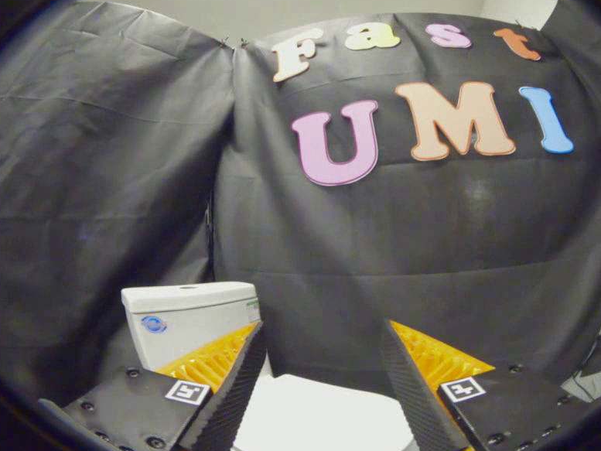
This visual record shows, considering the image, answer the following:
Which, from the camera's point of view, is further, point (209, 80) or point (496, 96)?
point (209, 80)

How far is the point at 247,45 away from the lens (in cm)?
94.1

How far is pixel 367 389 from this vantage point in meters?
0.637

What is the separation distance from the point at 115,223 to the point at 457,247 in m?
0.967

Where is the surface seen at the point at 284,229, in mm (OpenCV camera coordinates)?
(-53, 14, 825)

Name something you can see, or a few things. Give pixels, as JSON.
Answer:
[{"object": "closed toilet lid", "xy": [322, 427]}]

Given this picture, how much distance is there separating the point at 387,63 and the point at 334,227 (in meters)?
0.685

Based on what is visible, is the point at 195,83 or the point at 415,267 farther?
the point at 195,83

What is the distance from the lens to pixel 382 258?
67.9 cm

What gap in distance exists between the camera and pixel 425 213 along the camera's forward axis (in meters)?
0.630

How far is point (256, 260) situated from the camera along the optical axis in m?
0.845

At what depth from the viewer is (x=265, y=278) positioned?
82.4 cm

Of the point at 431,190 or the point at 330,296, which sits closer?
the point at 431,190

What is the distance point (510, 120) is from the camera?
1.623 ft

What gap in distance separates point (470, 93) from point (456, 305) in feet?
2.413

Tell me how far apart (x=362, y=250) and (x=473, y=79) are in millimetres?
748

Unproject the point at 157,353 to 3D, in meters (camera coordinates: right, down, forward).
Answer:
(-0.296, 0.289, 0.384)

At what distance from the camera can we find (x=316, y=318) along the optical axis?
29.12 inches
